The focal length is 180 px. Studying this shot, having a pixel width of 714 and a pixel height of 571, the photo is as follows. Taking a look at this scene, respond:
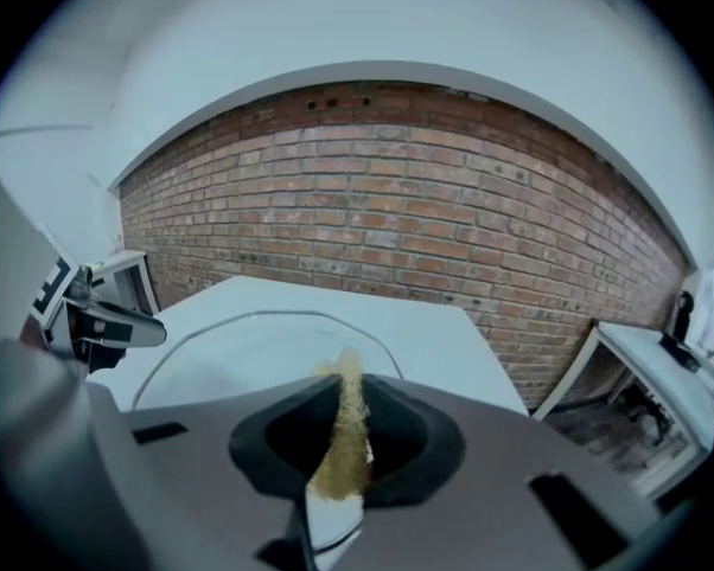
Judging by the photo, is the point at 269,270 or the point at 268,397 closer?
the point at 268,397

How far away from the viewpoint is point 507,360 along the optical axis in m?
0.640

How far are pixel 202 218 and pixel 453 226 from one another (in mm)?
1090

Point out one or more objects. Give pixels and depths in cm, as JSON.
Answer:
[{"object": "sponge", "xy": [349, 430], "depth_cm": 9.3}, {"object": "lid", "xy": [246, 347], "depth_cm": 29.3}]

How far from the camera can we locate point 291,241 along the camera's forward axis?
64.0cm

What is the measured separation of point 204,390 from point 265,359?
0.110m

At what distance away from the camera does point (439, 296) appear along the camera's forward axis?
60.8 cm

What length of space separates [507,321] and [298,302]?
77.0 cm

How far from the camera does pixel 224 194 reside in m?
0.621

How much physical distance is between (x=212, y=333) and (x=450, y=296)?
70.0 cm

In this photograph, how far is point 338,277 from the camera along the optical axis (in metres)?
0.655

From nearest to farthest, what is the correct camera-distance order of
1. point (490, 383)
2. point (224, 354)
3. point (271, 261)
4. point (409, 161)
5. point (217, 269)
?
point (490, 383)
point (224, 354)
point (409, 161)
point (271, 261)
point (217, 269)

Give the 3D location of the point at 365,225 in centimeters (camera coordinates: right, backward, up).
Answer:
(3.0, -57.3, 19.8)

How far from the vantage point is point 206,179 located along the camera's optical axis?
1.994 feet

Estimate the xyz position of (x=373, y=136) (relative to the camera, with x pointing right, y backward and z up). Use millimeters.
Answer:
(52, -467, 470)

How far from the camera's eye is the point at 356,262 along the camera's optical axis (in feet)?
2.041

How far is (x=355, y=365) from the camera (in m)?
0.118

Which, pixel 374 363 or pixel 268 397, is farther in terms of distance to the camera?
pixel 374 363
